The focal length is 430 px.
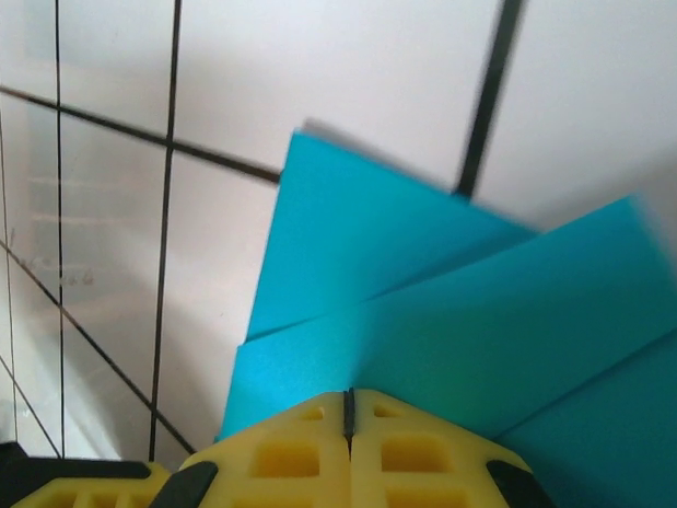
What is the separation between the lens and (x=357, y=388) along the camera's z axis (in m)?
0.091

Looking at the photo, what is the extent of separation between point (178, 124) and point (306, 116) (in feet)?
0.178

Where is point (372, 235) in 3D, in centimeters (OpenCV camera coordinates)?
(0.7, -0.4, 8.5)

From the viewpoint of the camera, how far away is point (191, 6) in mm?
121

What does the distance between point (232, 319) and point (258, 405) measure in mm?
25

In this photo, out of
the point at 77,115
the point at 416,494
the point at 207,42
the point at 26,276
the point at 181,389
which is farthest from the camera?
the point at 26,276

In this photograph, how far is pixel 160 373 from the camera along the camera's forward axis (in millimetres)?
158

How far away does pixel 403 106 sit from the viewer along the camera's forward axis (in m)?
0.081

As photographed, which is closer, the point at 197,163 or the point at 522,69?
the point at 522,69

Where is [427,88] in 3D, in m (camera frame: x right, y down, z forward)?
(0.016, -0.030, 0.077)

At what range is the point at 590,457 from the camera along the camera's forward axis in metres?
0.065

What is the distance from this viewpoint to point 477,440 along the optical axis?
0.224ft

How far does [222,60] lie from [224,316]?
7.1 centimetres

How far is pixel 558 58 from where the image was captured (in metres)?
0.063

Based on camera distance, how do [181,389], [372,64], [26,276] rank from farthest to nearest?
[26,276] > [181,389] > [372,64]

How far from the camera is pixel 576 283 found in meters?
0.062

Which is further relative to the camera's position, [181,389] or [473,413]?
[181,389]

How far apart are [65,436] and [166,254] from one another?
17.4 centimetres

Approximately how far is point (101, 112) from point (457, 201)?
152 mm

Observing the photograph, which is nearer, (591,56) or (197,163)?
(591,56)

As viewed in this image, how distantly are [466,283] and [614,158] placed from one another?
28 millimetres

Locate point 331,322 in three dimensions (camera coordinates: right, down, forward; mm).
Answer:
(-1, 15, 94)

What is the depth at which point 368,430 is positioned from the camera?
0.072 metres
